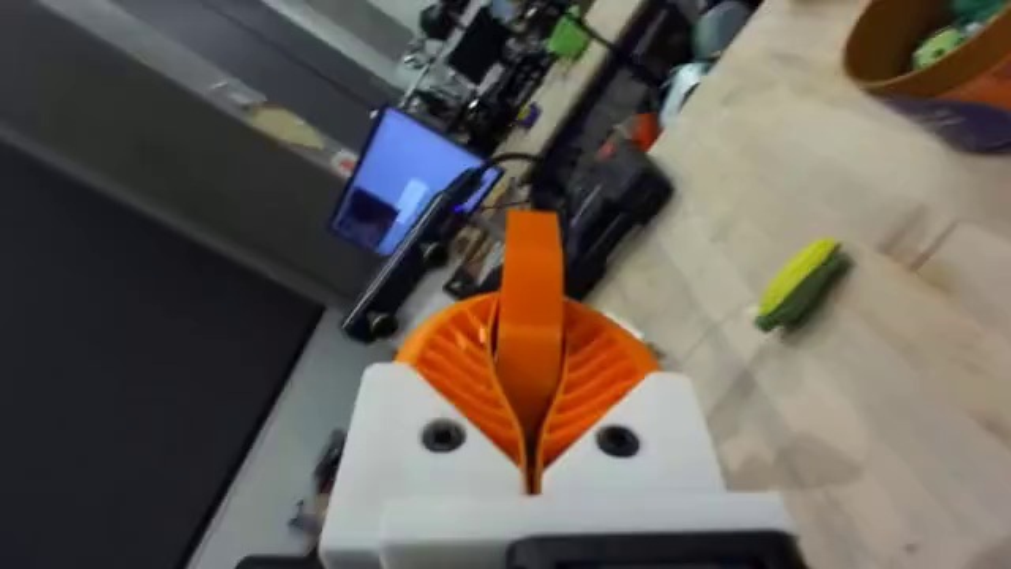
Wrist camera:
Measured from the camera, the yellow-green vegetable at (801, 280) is 18.1 in away.
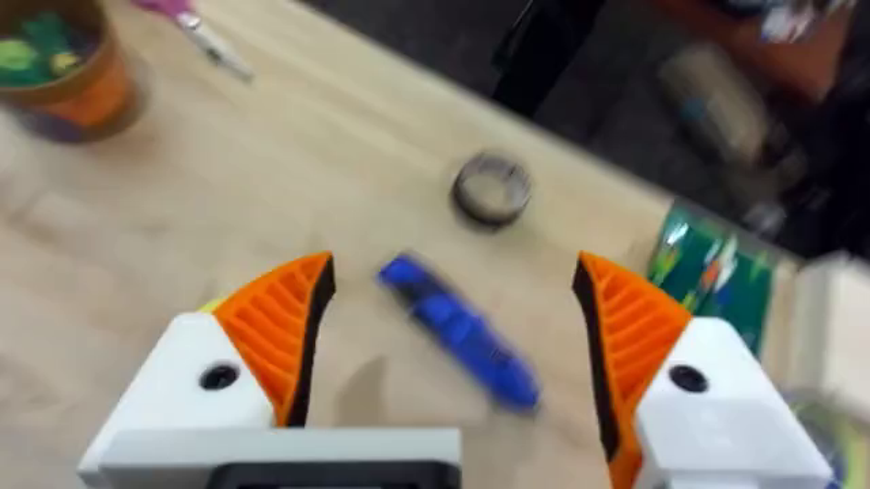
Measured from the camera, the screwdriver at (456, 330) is 19.7 in away.
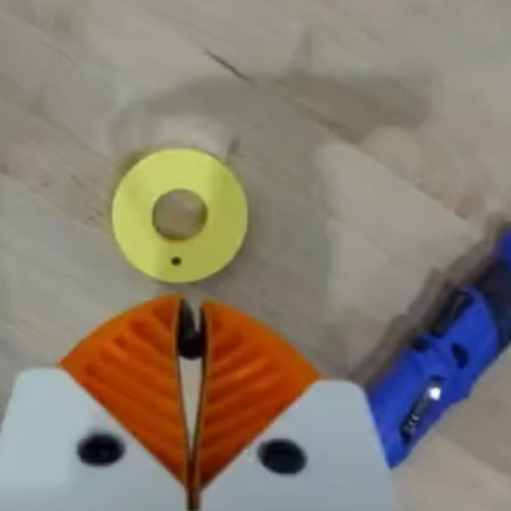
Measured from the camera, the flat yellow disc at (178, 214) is 16.7 in away.
